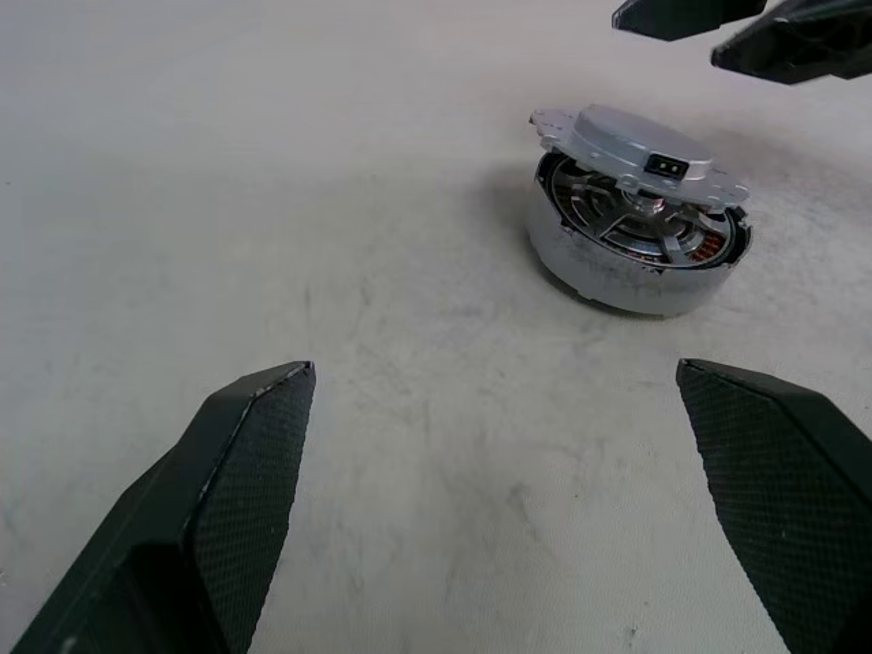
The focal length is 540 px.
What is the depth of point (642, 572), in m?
0.154
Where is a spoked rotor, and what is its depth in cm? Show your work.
Position in the image: (597, 207)
Endpoints: (550, 190), (722, 253)
Size in the image = √((722 − 550)² + (253 − 190)²) = 183 px
Physical size ≈ 7.3 cm
Distance = focal length × physical size ÷ size in the image = 540 × 7.3 ÷ 183 = 21.5 cm
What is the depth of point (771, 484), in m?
0.075
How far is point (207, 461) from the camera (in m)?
0.064
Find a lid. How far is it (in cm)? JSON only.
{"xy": [642, 149], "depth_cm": 20.2}
